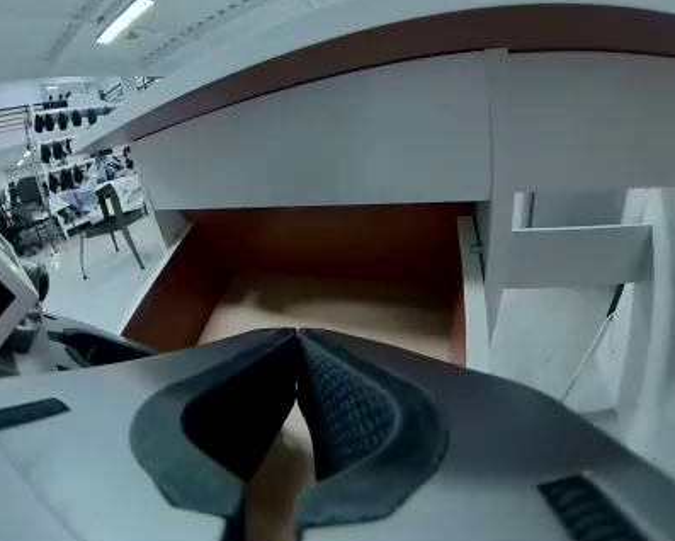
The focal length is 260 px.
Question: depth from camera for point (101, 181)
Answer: 1.17 m

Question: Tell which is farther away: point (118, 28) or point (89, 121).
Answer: Point (89, 121)

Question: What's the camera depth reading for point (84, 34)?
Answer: 1.36 m

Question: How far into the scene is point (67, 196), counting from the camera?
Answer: 1.07 m

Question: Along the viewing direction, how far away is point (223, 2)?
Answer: 2.10 m

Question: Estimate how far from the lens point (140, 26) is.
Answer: 1.86 m

